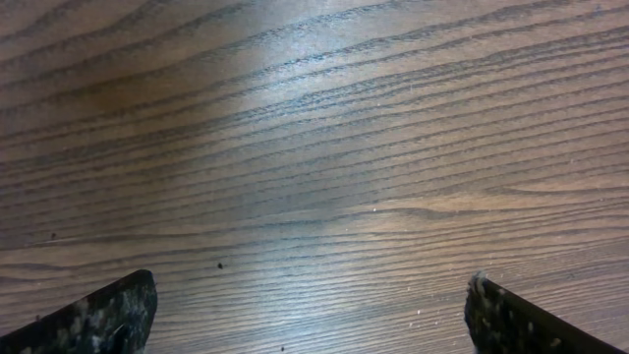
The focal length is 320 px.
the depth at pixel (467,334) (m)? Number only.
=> 0.233
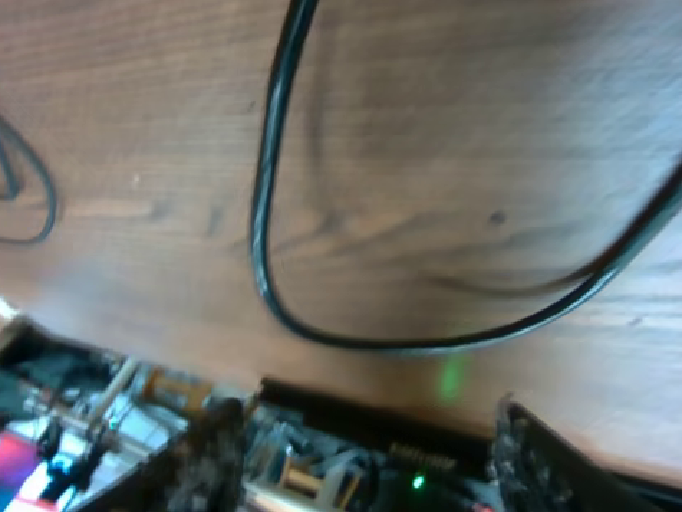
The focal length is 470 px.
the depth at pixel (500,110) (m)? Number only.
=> 0.112
